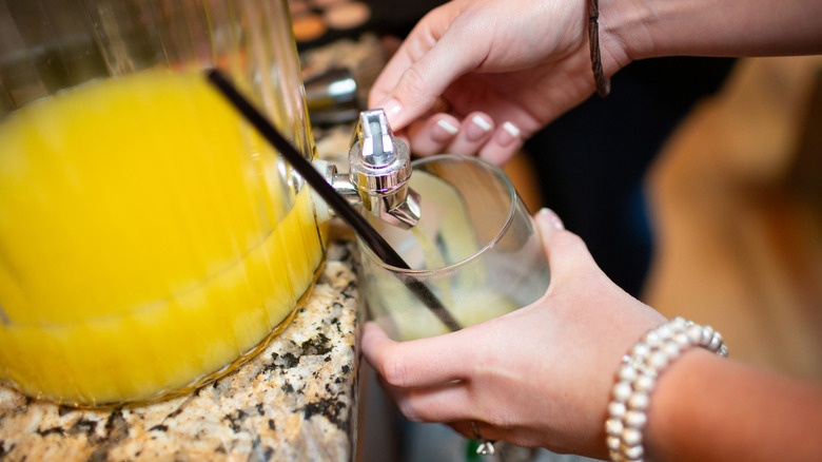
the black straw at <330, 196> camera depth (inches): 14.3
direct distance the spot at <170, 360>–the black straw at <330, 196> (inches): 4.5
larger camera distance the spot at <423, 313> or the spot at <2, 258>: spot at <423, 313>
the spot at <71, 352>–the spot at <2, 258> distance (inches): 2.1
sensor-to-spot at <71, 352> distance (inches): 14.2
the spot at <170, 360> camera distance (inches): 14.8
